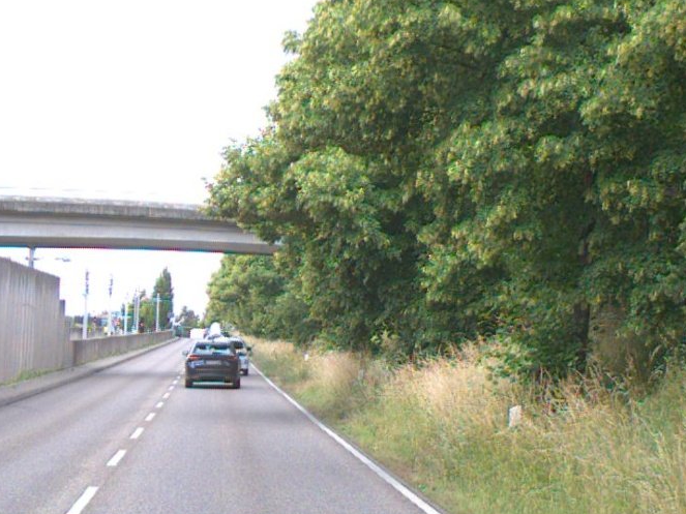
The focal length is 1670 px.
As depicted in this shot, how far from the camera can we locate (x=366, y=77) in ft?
68.6

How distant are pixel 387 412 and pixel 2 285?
17841 millimetres

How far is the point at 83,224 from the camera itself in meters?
64.8

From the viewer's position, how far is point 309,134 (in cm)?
2195

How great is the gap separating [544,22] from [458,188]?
9.51 ft

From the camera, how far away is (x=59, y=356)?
201 ft

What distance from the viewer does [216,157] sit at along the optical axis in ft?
115

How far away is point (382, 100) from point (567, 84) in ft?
8.53

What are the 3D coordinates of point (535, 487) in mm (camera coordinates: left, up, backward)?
(-1877, -2149, -16353)

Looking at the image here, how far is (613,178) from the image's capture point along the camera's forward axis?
19.7 m

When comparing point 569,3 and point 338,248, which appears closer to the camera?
point 569,3

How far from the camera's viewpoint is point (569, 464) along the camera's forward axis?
1646 centimetres

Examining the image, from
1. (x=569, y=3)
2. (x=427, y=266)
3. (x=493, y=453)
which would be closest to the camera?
(x=493, y=453)

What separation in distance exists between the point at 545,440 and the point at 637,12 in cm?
540

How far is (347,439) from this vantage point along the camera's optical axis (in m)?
27.7

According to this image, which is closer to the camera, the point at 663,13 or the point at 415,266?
the point at 663,13

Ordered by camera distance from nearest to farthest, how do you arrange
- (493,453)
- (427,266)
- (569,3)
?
(493,453), (569,3), (427,266)

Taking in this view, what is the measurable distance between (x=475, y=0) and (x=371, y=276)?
13.5 m

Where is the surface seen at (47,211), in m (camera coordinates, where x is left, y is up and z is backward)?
(11.41, 1.68, -64.22)

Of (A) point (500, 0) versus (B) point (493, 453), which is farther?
(A) point (500, 0)

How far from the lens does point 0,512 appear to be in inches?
596

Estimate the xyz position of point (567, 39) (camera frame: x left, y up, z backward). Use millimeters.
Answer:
(-2696, 2487, -20389)

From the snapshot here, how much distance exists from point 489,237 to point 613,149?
1709 millimetres
